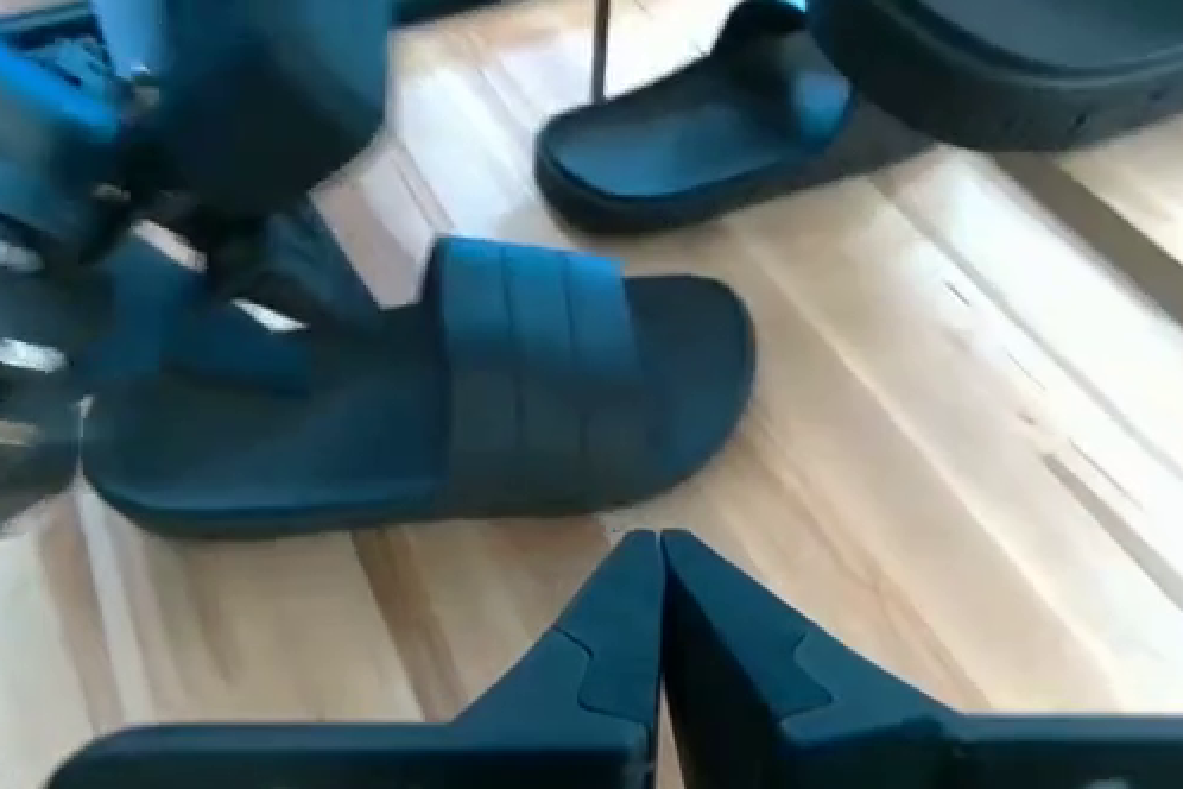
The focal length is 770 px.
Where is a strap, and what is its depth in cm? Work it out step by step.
Pixel: (533, 305)
Edge pixels: (525, 249), (553, 504)
Size in pixels = √((553 − 525)² + (504 − 249)²) = 257 px
Physical size ≈ 9.6 cm
Distance from the camera = focal length × physical size / size in pixels = 770 × 9.6 / 257 = 28.8 cm
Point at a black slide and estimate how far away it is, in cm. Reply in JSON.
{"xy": [1017, 74], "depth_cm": 17.0}
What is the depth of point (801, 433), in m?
0.323
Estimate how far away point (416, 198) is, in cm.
38.8
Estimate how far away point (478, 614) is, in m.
0.277
